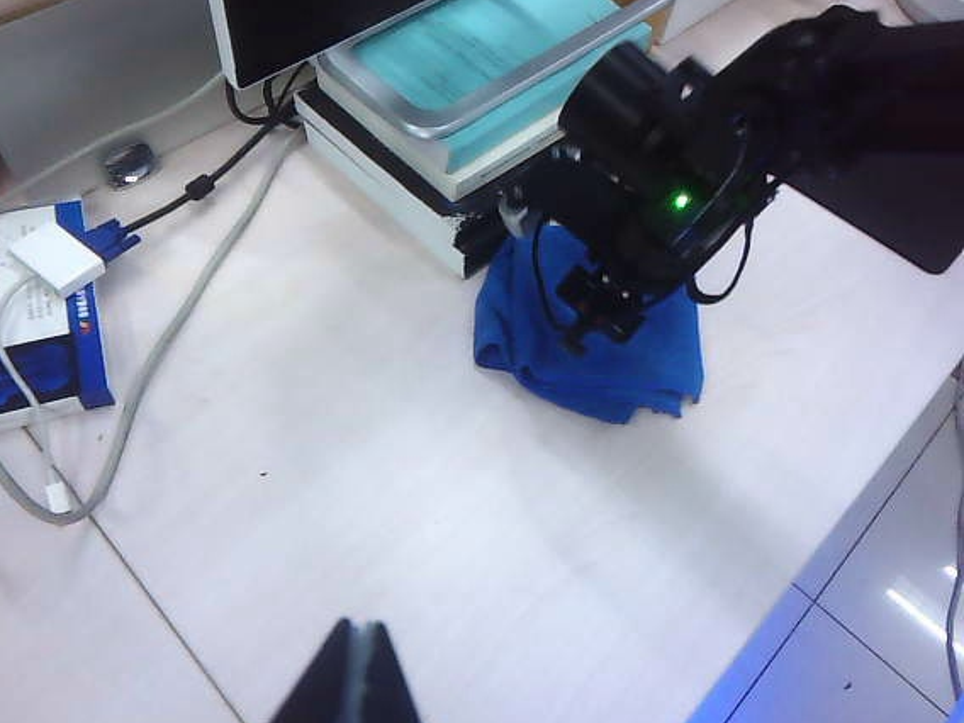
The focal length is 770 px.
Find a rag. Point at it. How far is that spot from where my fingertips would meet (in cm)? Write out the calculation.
Where the fingertips would meet: at (360, 631), depth ≈ 9.5 cm
Rag: at (608, 374), depth ≈ 57.3 cm
Ahead = object depth - fingertip depth = 57.3 - 9.5 = 47.8 cm
Right of the fingertips ≈ 13.8 cm
Down from the fingertips ≈ 0.0 cm
Straight-line distance = sqrt(ahead^2 + right^2 + down^2) = sqrt(47.8^2 + 13.8^2 + 0.0^2) = 49.8 cm
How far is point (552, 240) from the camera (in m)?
0.64
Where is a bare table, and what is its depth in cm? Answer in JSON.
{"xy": [389, 476], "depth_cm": 53.4}
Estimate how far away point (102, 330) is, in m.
0.58
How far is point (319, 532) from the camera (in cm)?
50.8
